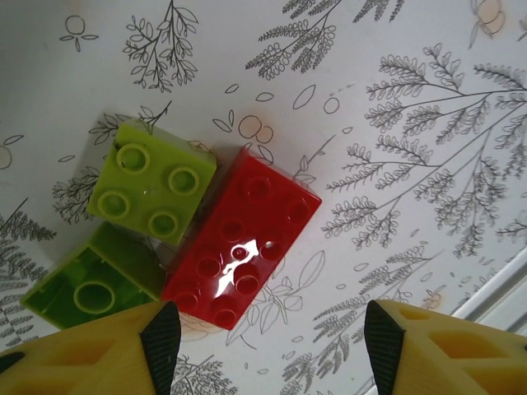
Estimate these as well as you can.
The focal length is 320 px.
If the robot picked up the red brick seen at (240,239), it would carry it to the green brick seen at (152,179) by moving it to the left in the frame.
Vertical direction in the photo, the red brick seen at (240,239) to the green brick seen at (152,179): up.
